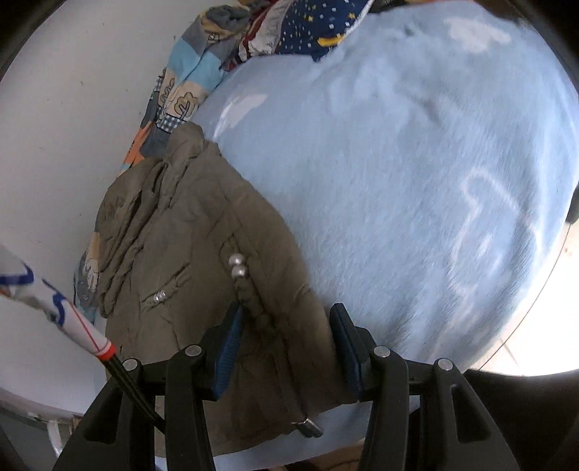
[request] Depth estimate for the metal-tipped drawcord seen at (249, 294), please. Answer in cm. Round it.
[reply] Roughly 13 cm.
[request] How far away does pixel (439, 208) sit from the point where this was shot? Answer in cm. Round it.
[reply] Roughly 11 cm.
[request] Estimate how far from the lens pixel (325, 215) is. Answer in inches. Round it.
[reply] Roughly 6 in.
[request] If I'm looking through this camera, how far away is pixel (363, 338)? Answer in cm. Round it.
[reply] Roughly 9 cm.
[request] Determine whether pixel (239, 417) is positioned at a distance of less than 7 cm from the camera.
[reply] No.
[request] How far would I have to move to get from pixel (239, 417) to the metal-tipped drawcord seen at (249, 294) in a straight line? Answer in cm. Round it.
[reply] Roughly 9 cm.
